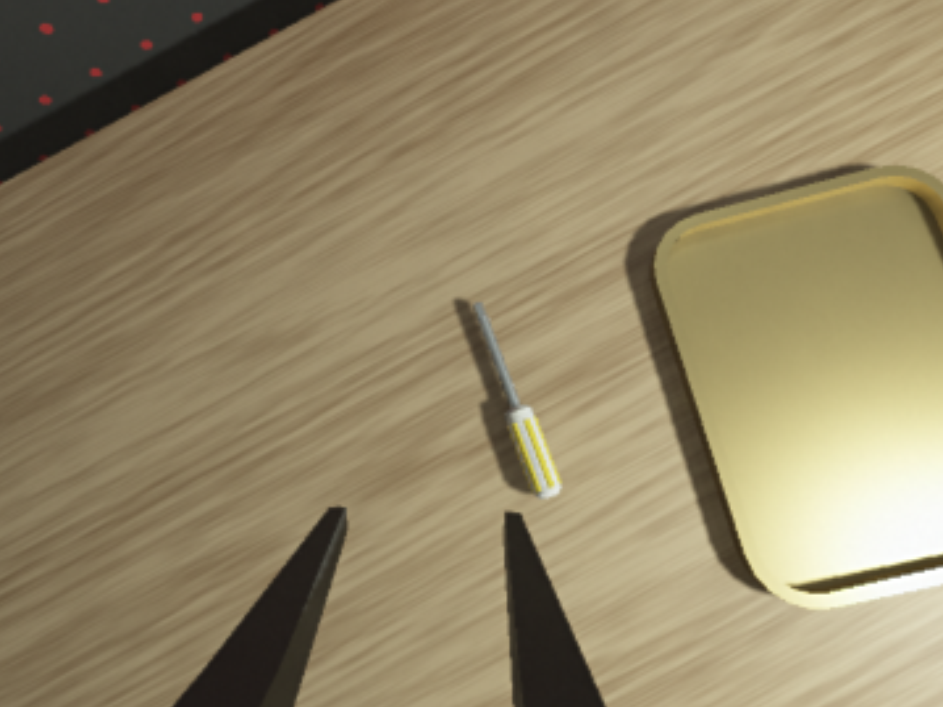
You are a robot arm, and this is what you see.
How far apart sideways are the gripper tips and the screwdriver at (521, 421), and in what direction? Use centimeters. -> About 4.1 cm to the right, I think.
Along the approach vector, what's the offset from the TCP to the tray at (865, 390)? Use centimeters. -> The tray at (865, 390): 20.2 cm.
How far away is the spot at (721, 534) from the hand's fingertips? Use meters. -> My estimate: 0.271 m.
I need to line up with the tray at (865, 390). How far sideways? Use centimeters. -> 25.7 cm to the right.
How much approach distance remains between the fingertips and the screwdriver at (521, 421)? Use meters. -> Around 0.195 m forward.
